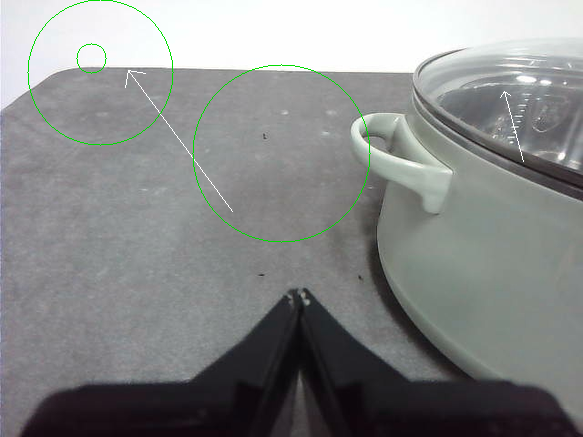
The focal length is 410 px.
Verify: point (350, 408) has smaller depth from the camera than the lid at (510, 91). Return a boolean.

true

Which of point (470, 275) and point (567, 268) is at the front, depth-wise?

point (567, 268)

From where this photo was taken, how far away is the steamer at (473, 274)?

19.9 centimetres

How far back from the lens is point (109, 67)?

72.4 centimetres

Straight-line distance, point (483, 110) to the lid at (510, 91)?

2.7 centimetres

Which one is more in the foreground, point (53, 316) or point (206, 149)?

point (53, 316)

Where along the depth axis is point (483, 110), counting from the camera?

30.8 centimetres

